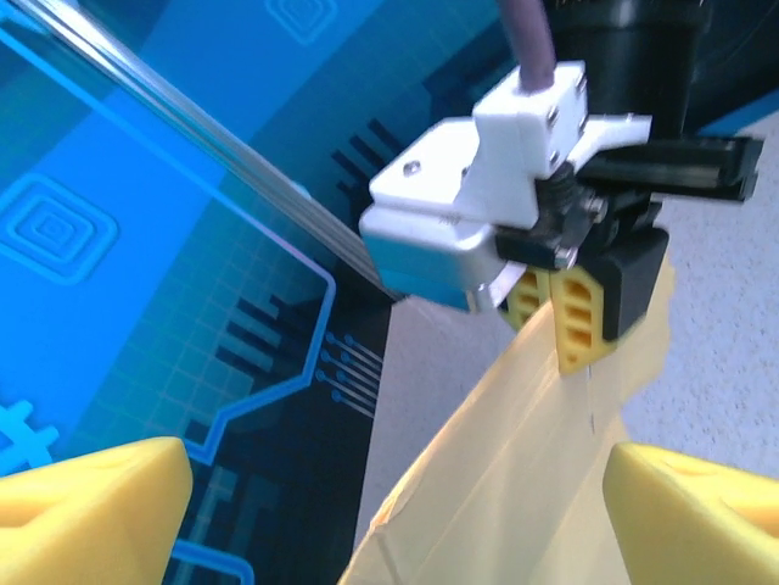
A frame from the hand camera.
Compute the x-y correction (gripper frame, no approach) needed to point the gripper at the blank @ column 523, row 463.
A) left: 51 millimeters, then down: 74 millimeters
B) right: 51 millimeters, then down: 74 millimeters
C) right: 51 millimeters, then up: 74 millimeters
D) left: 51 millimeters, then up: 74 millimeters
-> B
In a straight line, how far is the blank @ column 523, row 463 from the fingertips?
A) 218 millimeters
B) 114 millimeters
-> B
